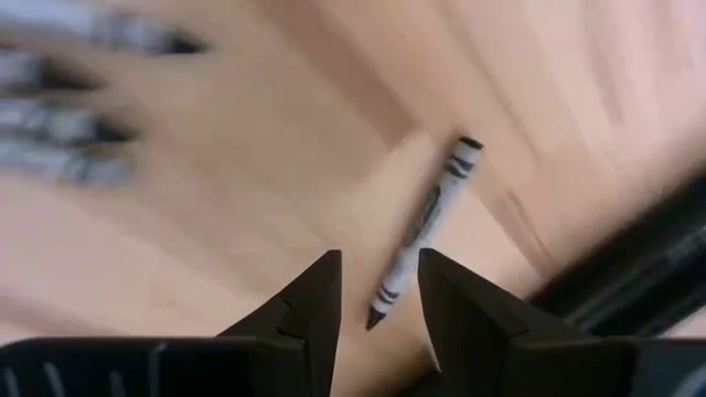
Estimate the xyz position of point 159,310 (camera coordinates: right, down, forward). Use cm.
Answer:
(-7.0, 4.0, 13.1)

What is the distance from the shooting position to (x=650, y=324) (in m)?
0.185

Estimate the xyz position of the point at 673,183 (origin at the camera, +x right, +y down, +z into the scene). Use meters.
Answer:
(0.149, -0.008, 0.163)

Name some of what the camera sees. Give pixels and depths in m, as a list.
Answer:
- silver-grey crayon (425, 229): 0.142 m

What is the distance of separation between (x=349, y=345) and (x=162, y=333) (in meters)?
0.078

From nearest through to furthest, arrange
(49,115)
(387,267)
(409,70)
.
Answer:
(49,115) → (409,70) → (387,267)

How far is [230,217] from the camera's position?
120 millimetres

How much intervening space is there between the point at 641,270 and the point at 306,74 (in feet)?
0.574

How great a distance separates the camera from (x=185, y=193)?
0.113 m

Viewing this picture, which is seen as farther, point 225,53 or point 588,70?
point 588,70

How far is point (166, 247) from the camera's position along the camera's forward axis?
0.393 feet

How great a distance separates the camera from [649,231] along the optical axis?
16.9cm

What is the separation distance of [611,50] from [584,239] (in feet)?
0.280

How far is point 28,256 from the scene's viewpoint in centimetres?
11.1

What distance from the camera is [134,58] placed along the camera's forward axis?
9.2 cm

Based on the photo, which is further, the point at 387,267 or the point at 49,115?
the point at 387,267

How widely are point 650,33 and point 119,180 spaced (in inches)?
7.13

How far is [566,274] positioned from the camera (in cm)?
17.6
